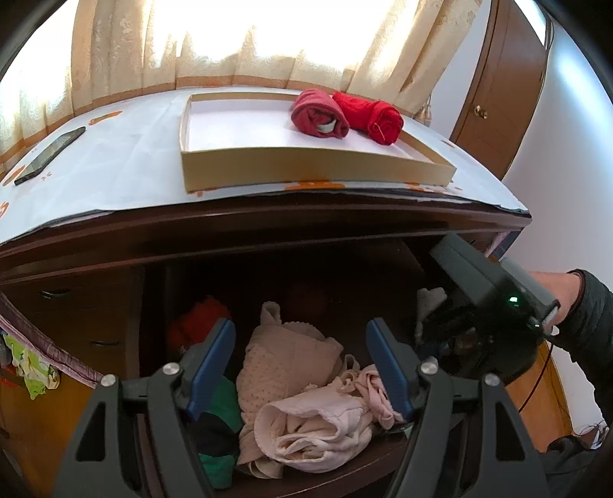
Tell me the distance from the viewpoint to the surface at (341, 78). Use millimeters. No need to be exact. Reply in plain English.

The camera depth at the surface at (341, 78) is 546 millimetres.

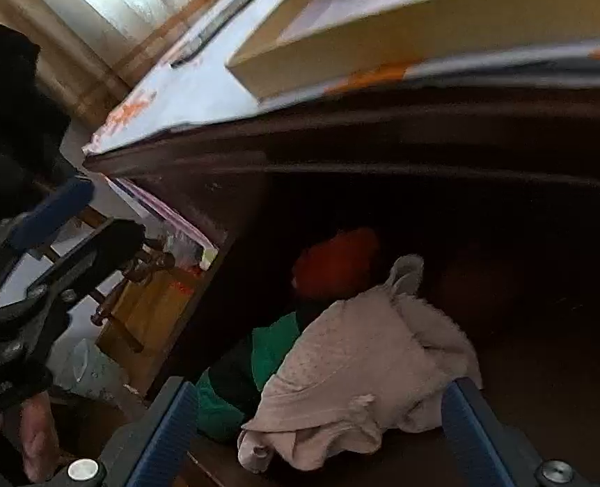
Tell me the distance from the viewpoint to the surface at (553, 358). Use millimeters. No need to be exact. Reply in plain English.

The camera depth at the surface at (553, 358) is 199 millimetres.

